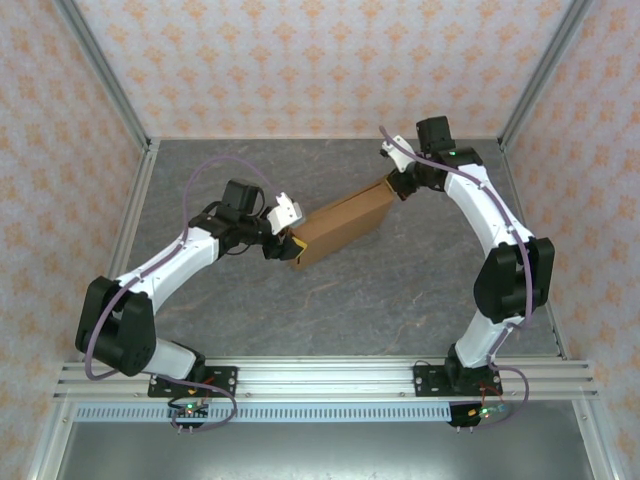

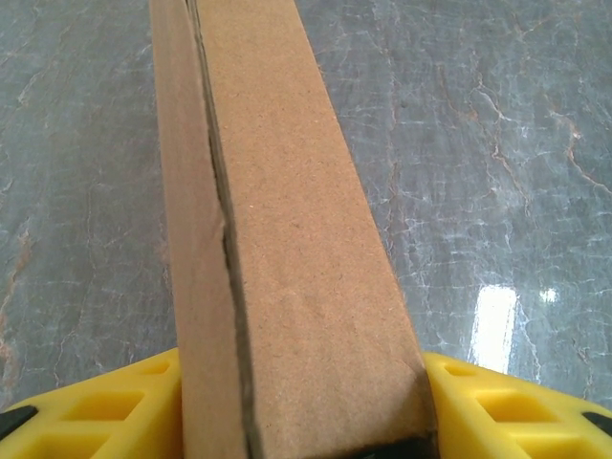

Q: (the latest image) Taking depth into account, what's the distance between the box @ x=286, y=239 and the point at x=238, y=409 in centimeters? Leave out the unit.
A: 3.4
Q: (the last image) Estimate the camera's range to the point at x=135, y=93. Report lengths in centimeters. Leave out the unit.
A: 33.6
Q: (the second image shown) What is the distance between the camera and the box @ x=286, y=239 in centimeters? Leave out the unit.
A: 8.1
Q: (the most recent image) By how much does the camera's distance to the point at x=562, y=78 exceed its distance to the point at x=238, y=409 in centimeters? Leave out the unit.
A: 29.9
